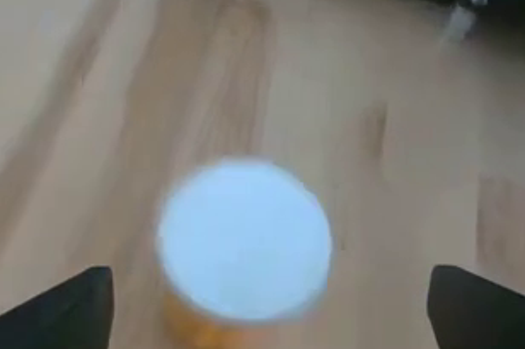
### How much is the width of the white cap at x=242, y=228 in m?
0.043 m

### what is distance of the white cap at x=242, y=228 to the camera
[m]
0.139 m

